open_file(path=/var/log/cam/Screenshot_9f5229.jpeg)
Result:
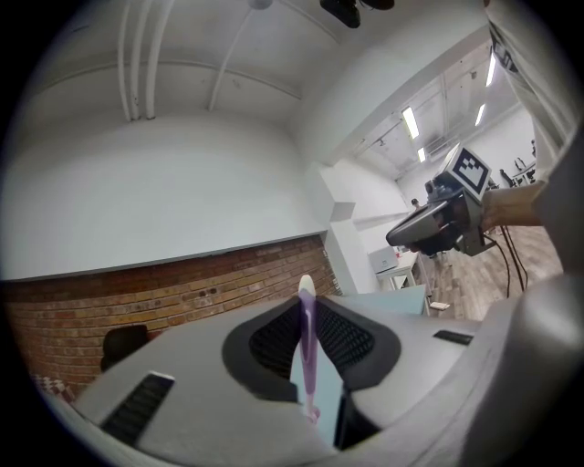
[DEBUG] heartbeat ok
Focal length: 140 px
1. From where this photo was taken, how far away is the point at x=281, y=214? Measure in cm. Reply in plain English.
114.1 cm from the camera.
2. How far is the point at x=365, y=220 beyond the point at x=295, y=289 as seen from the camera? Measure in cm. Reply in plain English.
The point at x=365, y=220 is 87.4 cm farther back.
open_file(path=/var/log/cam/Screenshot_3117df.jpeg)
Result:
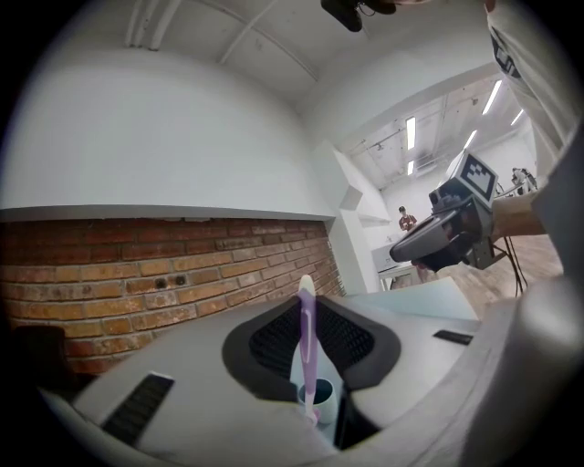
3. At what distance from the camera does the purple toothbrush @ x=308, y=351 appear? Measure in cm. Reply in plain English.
That's 10.2 cm.
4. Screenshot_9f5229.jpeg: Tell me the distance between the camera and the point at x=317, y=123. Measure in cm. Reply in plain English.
I'd estimate 137.8 cm.
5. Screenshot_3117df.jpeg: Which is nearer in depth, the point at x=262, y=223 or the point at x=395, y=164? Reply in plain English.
Closer: the point at x=262, y=223
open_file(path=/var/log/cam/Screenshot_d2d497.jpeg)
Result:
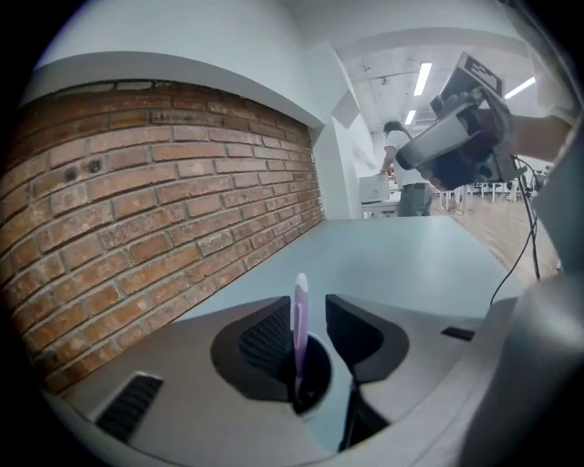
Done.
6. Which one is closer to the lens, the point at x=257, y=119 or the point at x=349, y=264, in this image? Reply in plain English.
It's the point at x=349, y=264.
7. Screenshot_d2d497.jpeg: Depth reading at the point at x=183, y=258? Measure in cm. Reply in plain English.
Close to 30.9 cm.
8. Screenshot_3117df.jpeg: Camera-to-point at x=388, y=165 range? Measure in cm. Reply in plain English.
Estimated at 328.9 cm.
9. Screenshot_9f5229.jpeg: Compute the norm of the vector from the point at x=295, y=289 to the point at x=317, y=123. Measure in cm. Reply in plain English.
It's about 179.7 cm.
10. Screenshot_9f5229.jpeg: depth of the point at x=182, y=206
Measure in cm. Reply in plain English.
Depth: 72.9 cm.
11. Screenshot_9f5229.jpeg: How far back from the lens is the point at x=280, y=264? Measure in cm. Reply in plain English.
About 109.8 cm.
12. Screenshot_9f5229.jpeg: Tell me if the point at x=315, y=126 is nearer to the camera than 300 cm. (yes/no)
yes
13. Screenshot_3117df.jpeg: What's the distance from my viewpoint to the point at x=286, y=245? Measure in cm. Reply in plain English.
The depth is 81.9 cm.
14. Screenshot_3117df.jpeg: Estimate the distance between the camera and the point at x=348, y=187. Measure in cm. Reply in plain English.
Around 106.8 cm.
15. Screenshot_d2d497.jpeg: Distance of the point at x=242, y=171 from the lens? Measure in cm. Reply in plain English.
It's about 45.7 cm away.
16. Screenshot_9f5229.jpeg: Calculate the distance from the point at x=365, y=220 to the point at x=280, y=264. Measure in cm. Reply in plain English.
roughly 150.0 cm
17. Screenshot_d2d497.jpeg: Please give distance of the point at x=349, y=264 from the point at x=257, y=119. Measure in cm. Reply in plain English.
The distance is about 68.1 cm.
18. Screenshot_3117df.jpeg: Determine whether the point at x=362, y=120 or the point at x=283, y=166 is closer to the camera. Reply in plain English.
The point at x=283, y=166 is in front.
